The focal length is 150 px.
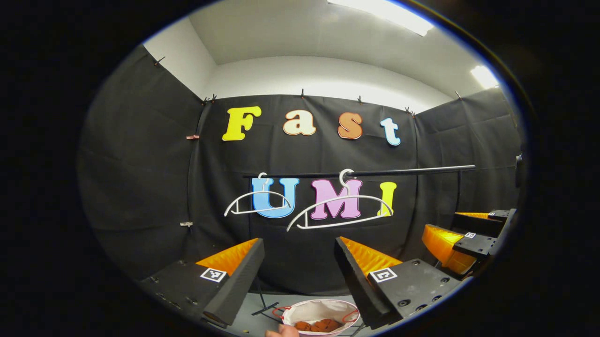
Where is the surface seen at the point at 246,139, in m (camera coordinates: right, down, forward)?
(-0.379, -0.263, 1.012)

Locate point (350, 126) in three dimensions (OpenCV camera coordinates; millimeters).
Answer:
(403, -401, 1075)

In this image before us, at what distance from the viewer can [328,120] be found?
107.8 cm

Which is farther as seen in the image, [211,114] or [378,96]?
[378,96]

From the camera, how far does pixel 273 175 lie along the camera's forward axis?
638mm

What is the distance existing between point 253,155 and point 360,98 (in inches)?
43.21

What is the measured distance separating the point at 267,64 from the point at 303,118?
965 millimetres

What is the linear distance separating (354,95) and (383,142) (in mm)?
566

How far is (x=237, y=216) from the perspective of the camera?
934 millimetres

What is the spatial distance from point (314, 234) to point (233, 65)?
6.940ft

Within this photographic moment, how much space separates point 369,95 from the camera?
116.3 centimetres

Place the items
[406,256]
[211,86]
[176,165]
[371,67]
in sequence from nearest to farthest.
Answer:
[176,165] → [406,256] → [211,86] → [371,67]

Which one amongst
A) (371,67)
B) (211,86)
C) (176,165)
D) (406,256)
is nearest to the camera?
(176,165)

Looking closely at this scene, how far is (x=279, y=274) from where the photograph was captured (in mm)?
853

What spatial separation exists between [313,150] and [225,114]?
2.569ft

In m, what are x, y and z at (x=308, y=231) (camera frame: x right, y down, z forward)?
(0.062, 0.454, 0.912)

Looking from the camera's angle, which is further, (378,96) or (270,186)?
(378,96)

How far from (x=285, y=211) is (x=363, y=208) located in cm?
54.4

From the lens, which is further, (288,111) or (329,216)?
(288,111)

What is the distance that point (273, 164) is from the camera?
100.2cm

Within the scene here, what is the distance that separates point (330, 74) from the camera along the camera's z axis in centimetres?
125.1

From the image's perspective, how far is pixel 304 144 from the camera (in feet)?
3.409

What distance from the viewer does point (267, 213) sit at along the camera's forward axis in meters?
0.921
